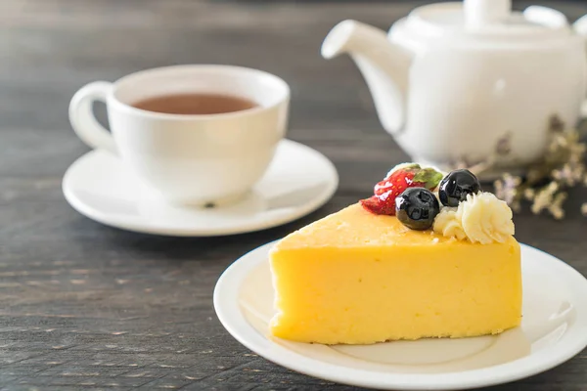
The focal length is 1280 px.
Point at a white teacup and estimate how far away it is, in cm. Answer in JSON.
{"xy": [189, 138], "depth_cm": 64.2}
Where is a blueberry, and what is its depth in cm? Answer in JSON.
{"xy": [417, 208], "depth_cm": 53.1}
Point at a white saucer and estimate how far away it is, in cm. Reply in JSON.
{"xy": [155, 216], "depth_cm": 64.4}
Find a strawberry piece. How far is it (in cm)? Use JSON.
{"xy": [399, 186], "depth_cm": 55.3}
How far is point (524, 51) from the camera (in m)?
0.69
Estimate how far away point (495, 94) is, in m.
0.69
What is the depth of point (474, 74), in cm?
68.9
